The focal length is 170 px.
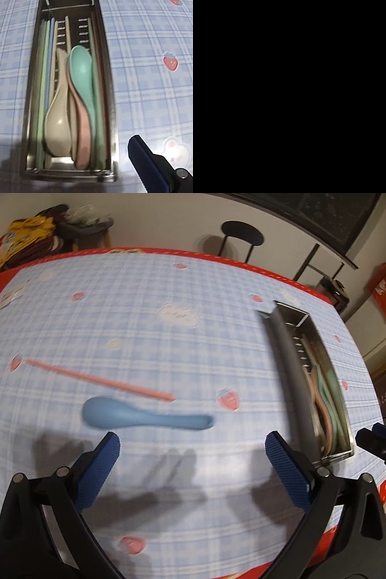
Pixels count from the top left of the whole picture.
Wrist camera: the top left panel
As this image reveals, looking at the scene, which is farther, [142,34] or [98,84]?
[142,34]

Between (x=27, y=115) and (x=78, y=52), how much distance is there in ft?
0.329

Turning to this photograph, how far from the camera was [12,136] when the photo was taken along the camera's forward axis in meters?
0.203

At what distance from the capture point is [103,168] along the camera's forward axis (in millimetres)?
166

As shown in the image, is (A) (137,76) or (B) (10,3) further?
(B) (10,3)

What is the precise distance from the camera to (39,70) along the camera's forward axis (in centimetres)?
20.8

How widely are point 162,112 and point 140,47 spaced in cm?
10.1

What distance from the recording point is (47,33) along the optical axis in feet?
0.811

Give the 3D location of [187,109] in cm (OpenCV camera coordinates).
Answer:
(12.8, 1.9, 21.7)

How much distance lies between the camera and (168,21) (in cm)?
27.3

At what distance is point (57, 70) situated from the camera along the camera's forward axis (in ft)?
0.760

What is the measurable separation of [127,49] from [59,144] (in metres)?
0.164

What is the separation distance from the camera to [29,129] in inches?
6.70

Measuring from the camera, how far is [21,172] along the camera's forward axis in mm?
151

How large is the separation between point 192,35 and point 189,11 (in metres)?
0.069

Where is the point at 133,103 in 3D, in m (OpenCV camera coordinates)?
(0.049, 0.009, 0.221)

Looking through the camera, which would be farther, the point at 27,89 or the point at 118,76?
the point at 118,76
